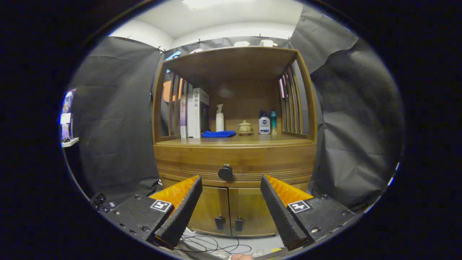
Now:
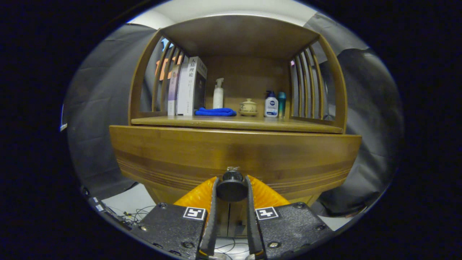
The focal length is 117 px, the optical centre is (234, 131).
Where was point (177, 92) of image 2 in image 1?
[186, 120]
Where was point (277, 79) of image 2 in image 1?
[268, 99]
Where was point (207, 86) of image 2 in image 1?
[210, 112]
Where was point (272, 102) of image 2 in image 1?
[264, 121]
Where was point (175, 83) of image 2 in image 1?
[184, 111]
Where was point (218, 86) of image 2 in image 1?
[219, 111]
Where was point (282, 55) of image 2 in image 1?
[270, 76]
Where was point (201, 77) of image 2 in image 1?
[205, 104]
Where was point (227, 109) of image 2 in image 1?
[227, 132]
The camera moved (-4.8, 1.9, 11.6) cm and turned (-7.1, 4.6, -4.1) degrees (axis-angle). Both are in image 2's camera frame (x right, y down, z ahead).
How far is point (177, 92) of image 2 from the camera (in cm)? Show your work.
Match in image 1: (186, 120)
Lens distortion: too large to triangulate
Depth ≈ 37.4 cm
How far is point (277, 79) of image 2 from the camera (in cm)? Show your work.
Match in image 1: (268, 99)
Lens distortion: too large to triangulate
Depth ≈ 48.3 cm
